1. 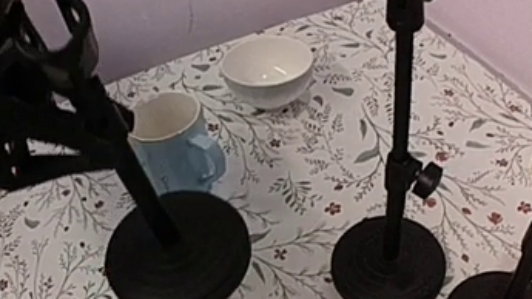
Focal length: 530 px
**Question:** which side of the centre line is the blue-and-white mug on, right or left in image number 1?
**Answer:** Left.

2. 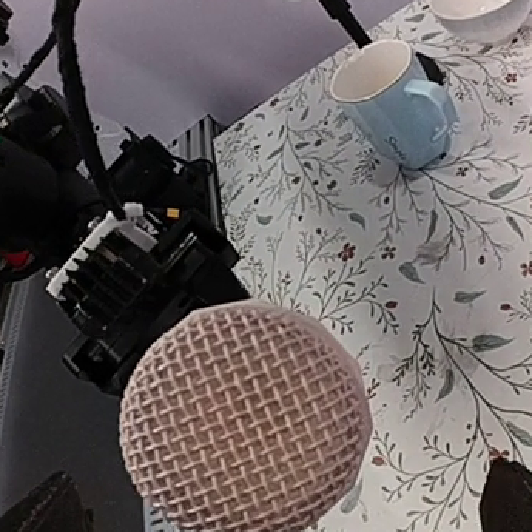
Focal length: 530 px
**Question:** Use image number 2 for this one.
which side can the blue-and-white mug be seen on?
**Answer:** Right.

